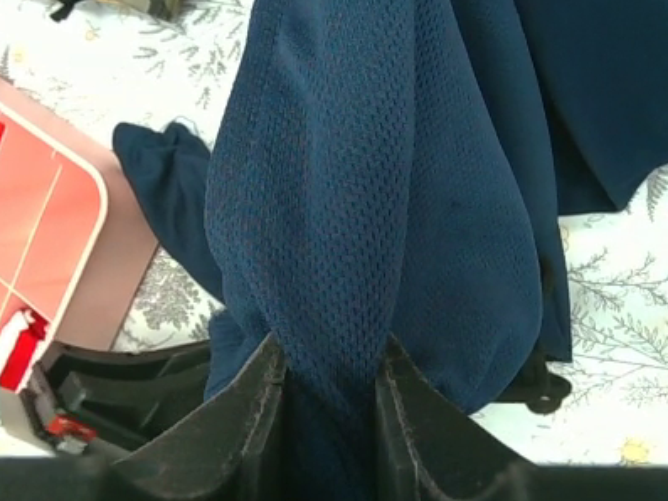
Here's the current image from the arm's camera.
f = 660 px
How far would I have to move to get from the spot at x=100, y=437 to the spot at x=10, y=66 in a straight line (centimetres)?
41.0 centimetres
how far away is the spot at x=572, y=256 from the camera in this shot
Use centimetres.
39.2 centimetres
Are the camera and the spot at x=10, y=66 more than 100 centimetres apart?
Nope
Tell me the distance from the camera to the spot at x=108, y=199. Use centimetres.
42.5 centimetres
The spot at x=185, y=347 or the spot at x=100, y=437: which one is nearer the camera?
The spot at x=100, y=437
